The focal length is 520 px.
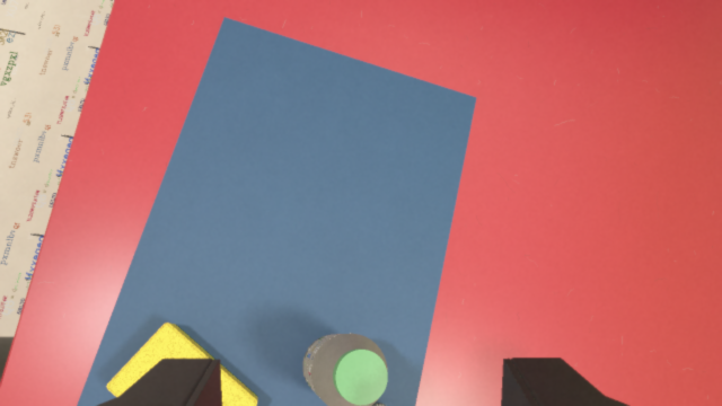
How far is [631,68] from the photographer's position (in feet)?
1.81

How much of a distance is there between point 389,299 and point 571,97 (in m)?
0.28

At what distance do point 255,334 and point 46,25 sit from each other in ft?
4.04

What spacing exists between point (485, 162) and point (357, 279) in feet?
0.55

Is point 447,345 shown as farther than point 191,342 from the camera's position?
Yes

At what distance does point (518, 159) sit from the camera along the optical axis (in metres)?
0.50

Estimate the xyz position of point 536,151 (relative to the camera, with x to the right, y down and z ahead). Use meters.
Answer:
(0.172, -0.050, 0.507)

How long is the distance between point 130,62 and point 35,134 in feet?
3.06

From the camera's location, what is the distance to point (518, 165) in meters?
0.50

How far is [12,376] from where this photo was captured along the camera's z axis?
38.0 cm

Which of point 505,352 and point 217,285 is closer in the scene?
point 217,285

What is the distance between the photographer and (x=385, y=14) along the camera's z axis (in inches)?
20.29

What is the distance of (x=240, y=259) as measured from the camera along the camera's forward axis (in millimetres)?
428

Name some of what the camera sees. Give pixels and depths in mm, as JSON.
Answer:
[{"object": "bottle", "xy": [349, 372], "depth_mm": 292}, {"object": "sponge", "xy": [178, 347], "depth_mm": 371}]

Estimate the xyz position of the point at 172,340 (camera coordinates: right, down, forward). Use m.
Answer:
(-0.136, 0.099, 0.372)

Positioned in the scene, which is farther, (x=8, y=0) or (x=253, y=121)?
(x=8, y=0)

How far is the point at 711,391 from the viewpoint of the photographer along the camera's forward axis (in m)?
0.47

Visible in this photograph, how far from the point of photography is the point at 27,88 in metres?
1.23
